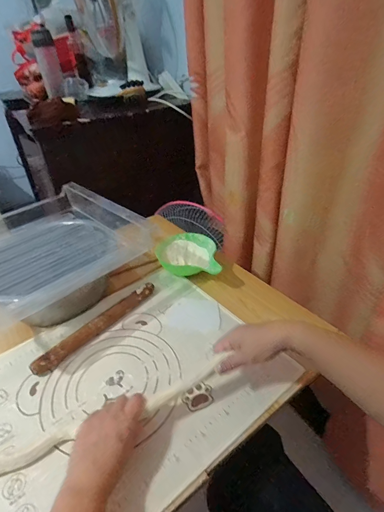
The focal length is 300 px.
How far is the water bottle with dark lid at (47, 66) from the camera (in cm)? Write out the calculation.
Edge pixels: (39, 27), (58, 97)
Real size ≈ 27.8 cm
Size in pixels = √((58 − 39)² + (97 − 27)²) = 73 px
Depth = focal length × real size ÷ size in pixels = 300 × 27.8 ÷ 73 = 114.2 cm
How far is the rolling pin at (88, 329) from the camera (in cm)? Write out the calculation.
Edge pixels: (32, 373), (153, 285)
Real size ≈ 30.3 cm
Size in pixels = √((153 − 32)² + (373 − 285)²) = 150 px
Depth = focal length × real size ÷ size in pixels = 300 × 30.3 ÷ 150 = 60.6 cm
